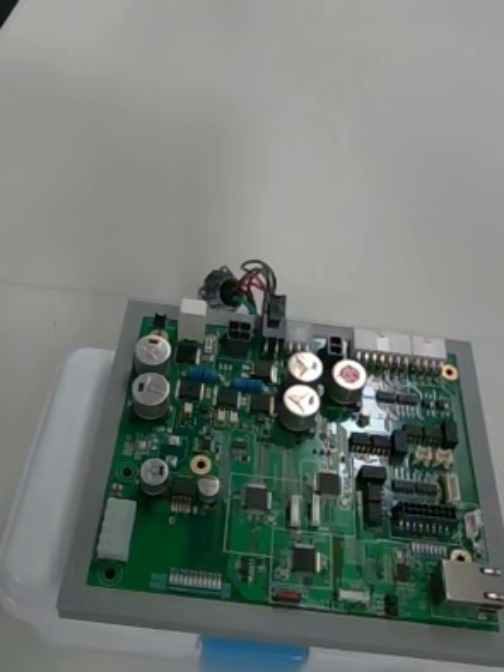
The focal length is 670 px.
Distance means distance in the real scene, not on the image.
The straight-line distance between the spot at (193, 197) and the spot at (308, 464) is 38.8 cm.
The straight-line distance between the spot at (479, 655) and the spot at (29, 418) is 32.7 cm.
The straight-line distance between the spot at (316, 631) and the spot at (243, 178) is 48.4 cm.
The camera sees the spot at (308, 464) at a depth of 32.1 cm.
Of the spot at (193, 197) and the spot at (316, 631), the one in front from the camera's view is the spot at (316, 631).
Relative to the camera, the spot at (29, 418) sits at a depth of 48.1 cm.
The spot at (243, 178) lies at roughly 67.4 cm from the camera.
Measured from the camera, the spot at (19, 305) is 54.0 cm away.
